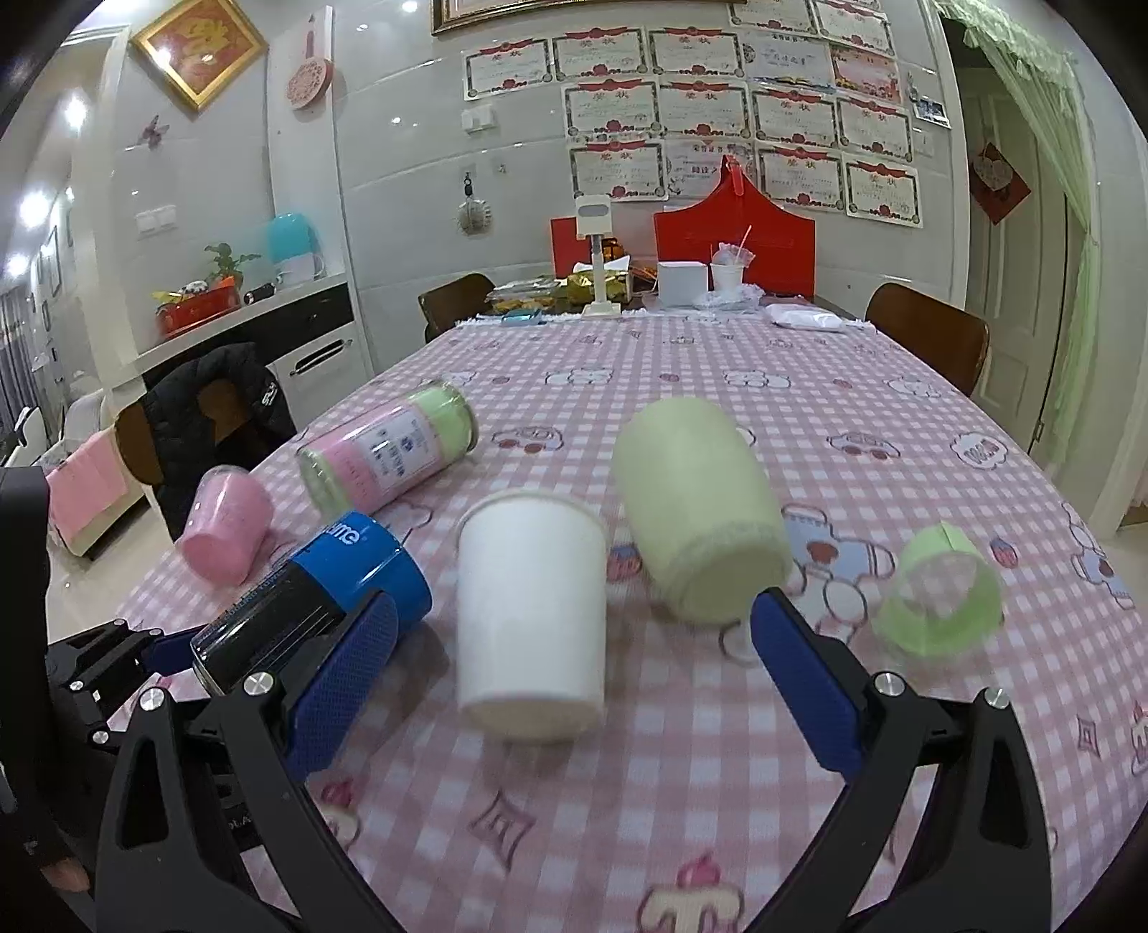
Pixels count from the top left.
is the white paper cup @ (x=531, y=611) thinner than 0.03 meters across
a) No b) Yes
a) No
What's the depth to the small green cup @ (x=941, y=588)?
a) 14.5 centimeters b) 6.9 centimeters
a) 14.5 centimeters
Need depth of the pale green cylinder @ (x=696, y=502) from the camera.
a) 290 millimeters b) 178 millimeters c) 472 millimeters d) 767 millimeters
b) 178 millimeters
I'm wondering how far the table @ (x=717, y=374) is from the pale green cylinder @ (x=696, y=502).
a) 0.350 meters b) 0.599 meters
a) 0.350 meters
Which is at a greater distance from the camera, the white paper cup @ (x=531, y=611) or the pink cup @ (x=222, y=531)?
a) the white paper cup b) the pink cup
b) the pink cup
